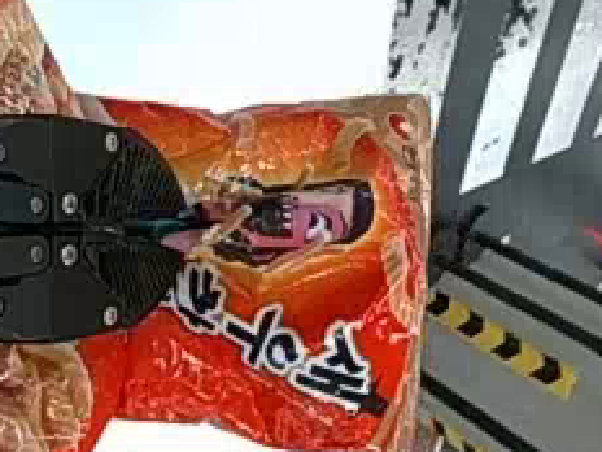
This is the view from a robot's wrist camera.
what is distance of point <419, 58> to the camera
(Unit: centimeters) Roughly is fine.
Estimated at 186 cm.
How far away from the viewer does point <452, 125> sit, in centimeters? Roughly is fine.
221 cm or so.
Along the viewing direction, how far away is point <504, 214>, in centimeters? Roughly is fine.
Its depth is about 304 cm.
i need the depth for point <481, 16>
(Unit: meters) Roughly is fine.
It's 2.02 m away.
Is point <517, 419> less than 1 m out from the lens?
no
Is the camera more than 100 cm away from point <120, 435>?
no
